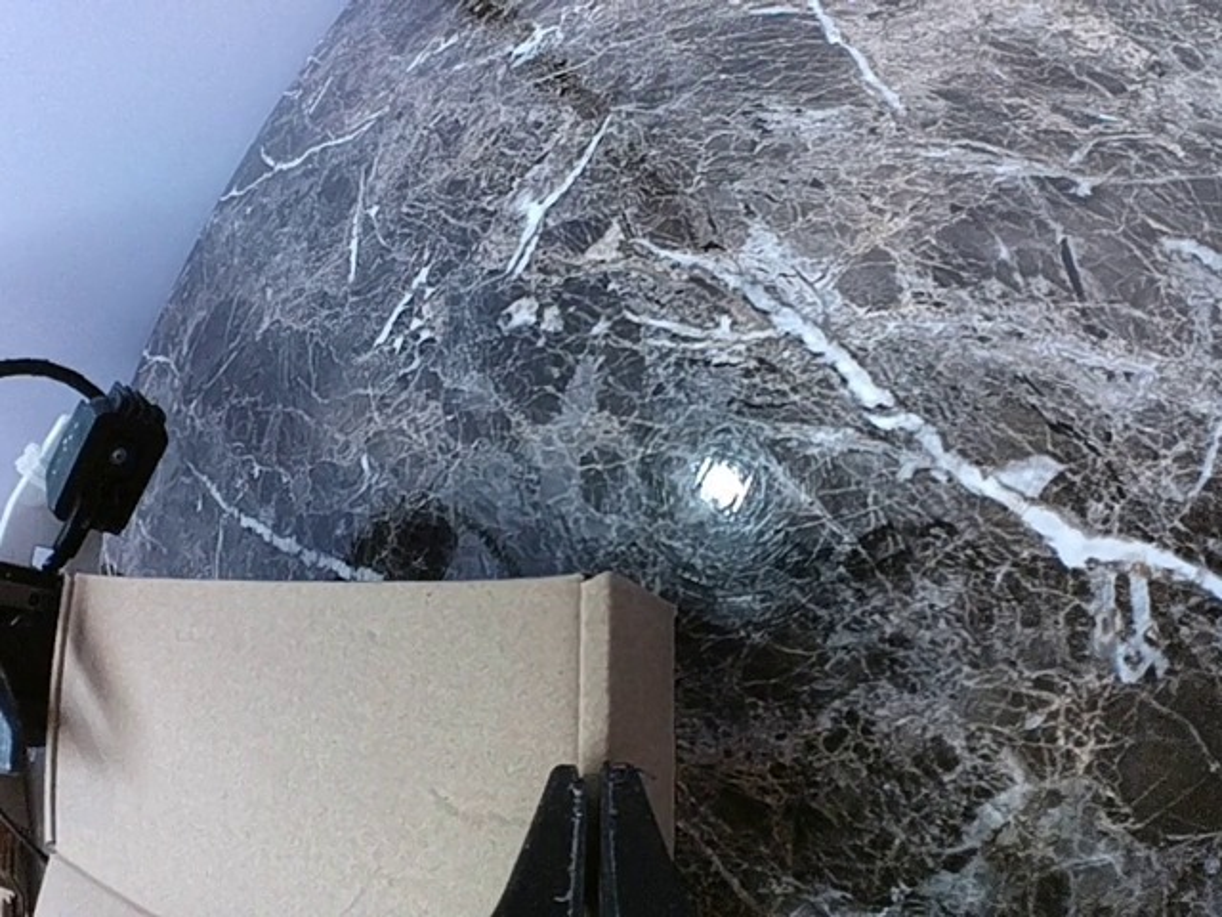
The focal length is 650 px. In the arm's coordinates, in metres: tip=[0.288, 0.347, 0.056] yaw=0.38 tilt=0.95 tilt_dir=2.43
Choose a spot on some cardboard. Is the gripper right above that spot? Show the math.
Cardboard: pixel (273, 749)
Where the gripper would land: (715, 760)
Offset right in the picture ~ -0.074 m
Offset up in the picture ~ 0.000 m
Picture right, in the arm's axes = (cos(yaw), sin(yaw)) = (cos(0.38), sin(0.38)) = (0.929, 0.371)
Picture up, in the arm's axes = (-sin(yaw), cos(yaw)) = (-0.371, 0.929)
Move = offset right * picture right + offset up * picture up = -0.074 * (0.929, 0.371) + 0.000 * (-0.371, 0.929) = (-0.069, -0.027) m
Goal = tip + move = (0.288, 0.347) + (-0.069, -0.027) = (0.219, 0.320) m
Length of the move = sqrt((-0.069)**2 + (-0.027)**2) = 0.074 m
Lined up (within 0.02 m)? 0.074 >= 0.02, so no
